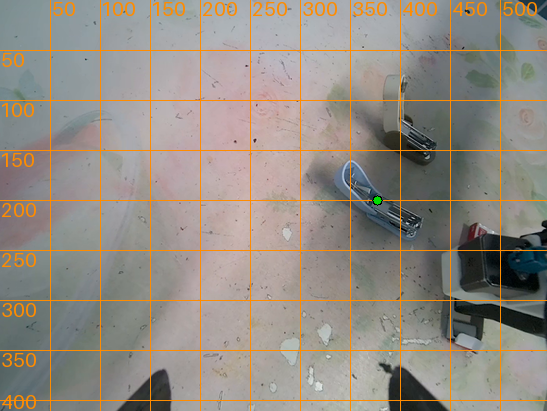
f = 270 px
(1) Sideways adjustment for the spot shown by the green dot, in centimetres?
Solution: 10.5 cm right
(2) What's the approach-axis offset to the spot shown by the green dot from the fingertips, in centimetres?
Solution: about 19.5 cm
